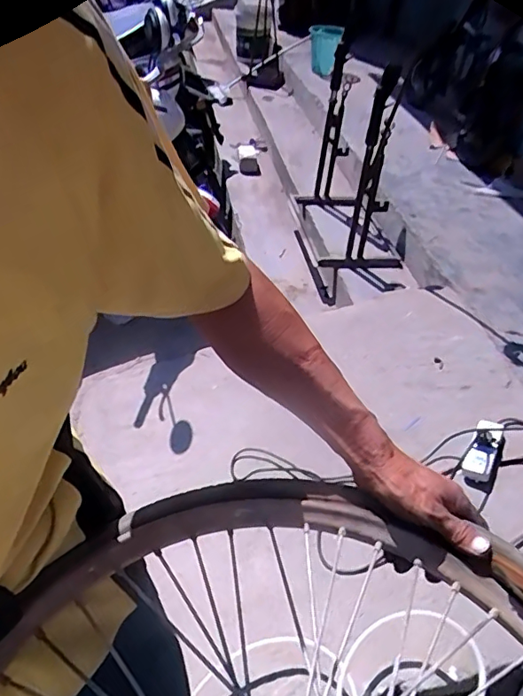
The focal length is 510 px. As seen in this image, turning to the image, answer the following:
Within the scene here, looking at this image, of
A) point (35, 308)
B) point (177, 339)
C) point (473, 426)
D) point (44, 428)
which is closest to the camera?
point (35, 308)

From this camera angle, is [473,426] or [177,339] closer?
[473,426]

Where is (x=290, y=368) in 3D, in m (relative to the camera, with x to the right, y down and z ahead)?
(0.028, 0.020, 0.494)

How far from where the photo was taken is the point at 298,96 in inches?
105.75

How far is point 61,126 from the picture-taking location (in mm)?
254

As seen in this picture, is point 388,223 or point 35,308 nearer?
point 35,308

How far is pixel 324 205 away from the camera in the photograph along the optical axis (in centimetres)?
204.2

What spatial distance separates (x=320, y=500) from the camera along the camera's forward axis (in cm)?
52.3

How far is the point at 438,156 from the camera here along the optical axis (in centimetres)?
200.5

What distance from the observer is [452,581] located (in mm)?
484

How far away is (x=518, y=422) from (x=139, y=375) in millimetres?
1122

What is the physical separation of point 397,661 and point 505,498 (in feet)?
1.447

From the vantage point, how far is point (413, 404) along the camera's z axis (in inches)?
56.40

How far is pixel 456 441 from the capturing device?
130.7cm

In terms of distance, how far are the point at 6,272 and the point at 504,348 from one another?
4.793 ft

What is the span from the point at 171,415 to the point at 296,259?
841mm

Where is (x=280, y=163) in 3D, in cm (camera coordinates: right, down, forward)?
(8.8, -85.5, 236.5)

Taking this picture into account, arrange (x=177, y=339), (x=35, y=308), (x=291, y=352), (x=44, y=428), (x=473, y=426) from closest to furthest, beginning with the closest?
1. (x=35, y=308)
2. (x=44, y=428)
3. (x=291, y=352)
4. (x=473, y=426)
5. (x=177, y=339)

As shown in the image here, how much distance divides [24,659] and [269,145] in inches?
97.46

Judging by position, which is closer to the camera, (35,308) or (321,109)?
(35,308)

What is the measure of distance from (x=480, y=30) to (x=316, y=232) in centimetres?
101.8

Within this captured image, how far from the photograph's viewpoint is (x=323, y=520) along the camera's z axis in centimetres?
51.5

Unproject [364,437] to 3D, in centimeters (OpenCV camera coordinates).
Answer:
(10.1, 8.8, 50.1)
